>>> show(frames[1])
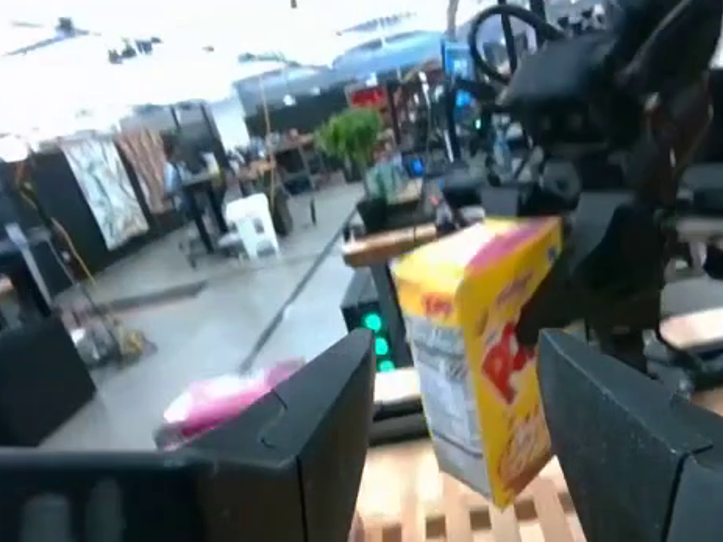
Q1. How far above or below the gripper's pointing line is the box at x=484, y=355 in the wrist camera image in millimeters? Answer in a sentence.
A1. In the end effector's frame, the box at x=484, y=355's up/down displacement from the approach line is 51 millimetres down.

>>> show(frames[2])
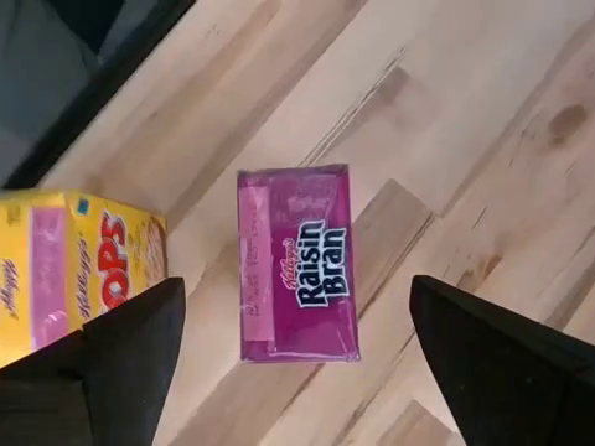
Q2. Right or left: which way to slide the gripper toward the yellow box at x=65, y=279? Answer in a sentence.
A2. Aligning the TCP with the yellow box at x=65, y=279 requires a shift to the left.

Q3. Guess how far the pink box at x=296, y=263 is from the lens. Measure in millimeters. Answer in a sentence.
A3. From the viewpoint of this photo, the pink box at x=296, y=263 is 142 millimetres away.

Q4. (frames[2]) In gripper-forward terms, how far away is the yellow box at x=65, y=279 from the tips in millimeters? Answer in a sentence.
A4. Looking down the gripper's axis, the fingertips are behind the yellow box at x=65, y=279 by 40 millimetres.

